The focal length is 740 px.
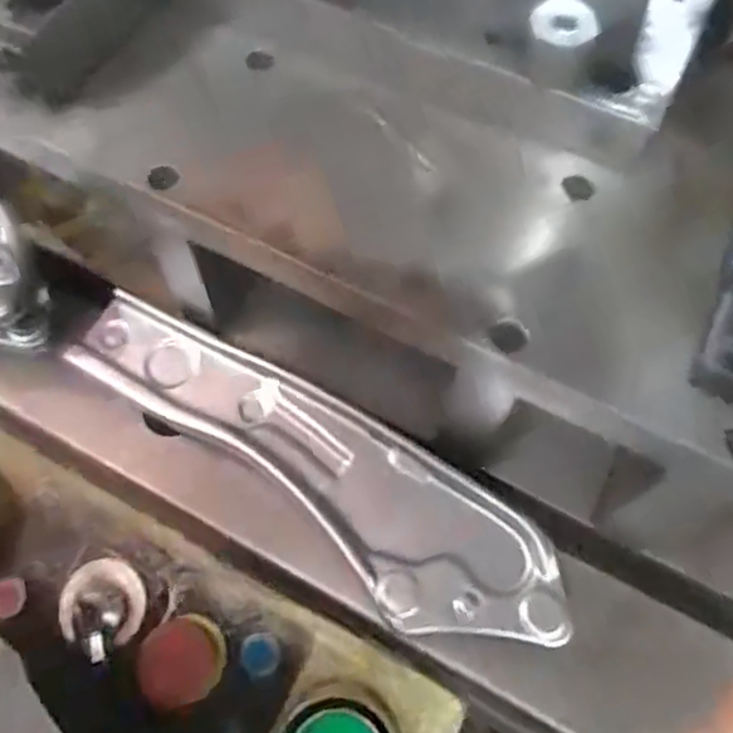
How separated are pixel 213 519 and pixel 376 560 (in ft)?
0.48

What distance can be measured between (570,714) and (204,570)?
290mm

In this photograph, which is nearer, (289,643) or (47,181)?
(289,643)

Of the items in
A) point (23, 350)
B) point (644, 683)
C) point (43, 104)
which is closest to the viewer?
point (43, 104)

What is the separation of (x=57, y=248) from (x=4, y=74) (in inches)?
8.78

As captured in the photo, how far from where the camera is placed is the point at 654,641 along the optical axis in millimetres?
572

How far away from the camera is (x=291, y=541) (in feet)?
2.01

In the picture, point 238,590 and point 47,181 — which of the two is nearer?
point 238,590

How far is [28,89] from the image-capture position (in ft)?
1.57

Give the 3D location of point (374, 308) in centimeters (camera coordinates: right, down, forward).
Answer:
(0.4, -3.7, 46.1)

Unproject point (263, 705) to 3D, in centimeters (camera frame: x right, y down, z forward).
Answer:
(-7.8, 24.9, 59.1)

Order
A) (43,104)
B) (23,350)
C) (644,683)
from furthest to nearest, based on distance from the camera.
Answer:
(23,350)
(644,683)
(43,104)

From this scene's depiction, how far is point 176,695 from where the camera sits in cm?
59.3

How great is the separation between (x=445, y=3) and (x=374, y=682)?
497mm

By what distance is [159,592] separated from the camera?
0.61 metres

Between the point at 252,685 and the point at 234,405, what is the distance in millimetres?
209

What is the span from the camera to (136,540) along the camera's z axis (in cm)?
61.8

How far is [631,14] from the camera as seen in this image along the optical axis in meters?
0.47

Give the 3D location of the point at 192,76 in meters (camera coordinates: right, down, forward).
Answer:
(-0.127, -0.212, 0.514)

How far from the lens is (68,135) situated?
0.49 metres

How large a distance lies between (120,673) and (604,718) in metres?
0.36

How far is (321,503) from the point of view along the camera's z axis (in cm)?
59.8

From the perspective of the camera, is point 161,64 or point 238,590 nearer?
point 161,64
